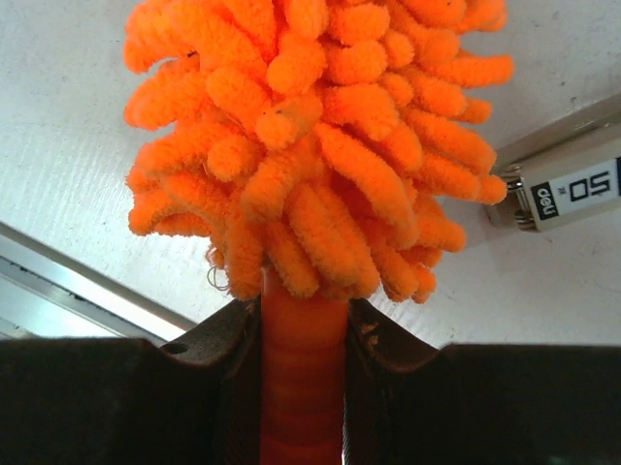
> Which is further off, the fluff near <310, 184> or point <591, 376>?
fluff near <310, 184>
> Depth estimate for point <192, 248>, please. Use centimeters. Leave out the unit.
17.0
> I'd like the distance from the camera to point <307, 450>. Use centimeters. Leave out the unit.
10.2
